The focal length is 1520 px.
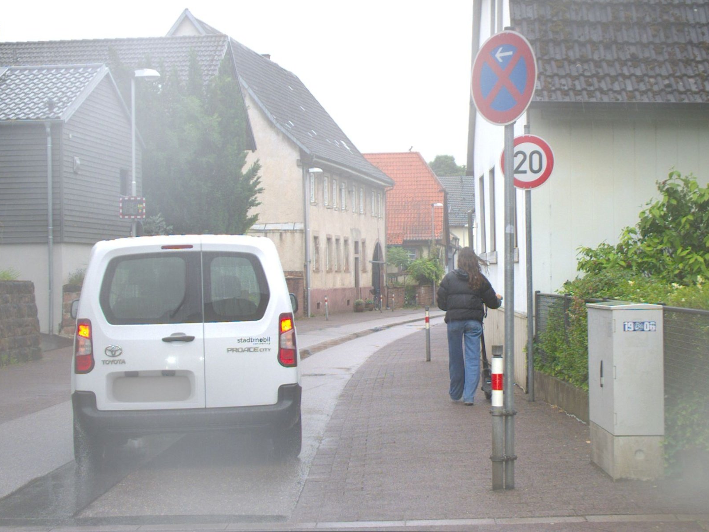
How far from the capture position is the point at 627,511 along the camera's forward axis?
8504 mm

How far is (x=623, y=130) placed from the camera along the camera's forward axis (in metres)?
17.6

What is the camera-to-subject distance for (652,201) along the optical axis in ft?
57.6

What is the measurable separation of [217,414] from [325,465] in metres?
0.90

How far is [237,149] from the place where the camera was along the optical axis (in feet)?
148

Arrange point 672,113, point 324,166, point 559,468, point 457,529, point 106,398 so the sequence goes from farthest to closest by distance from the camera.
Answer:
1. point 324,166
2. point 672,113
3. point 106,398
4. point 559,468
5. point 457,529

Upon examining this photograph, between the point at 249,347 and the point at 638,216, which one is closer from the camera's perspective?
the point at 249,347

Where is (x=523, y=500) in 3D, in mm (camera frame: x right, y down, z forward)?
(1007, 1382, 9042)

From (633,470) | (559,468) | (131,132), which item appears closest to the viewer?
(633,470)

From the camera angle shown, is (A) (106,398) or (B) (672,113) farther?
(B) (672,113)

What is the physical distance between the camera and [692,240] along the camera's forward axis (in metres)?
16.6

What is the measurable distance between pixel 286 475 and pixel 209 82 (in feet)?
115

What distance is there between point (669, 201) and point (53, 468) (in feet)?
29.3

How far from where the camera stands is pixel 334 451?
481 inches

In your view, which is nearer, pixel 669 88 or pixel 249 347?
pixel 249 347

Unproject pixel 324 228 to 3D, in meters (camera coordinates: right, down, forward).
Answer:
(-1.33, -1.64, 66.39)

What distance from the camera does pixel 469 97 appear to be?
31.0 feet

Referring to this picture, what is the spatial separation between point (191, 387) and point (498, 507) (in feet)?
9.90

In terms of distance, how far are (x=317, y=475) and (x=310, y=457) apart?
0.35 metres

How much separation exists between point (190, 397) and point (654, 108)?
26.0 feet

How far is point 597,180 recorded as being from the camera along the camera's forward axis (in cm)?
1758

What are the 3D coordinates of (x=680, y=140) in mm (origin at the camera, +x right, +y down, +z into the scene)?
(3763, -1444, 17588)

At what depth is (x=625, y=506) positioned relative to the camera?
8.55 metres
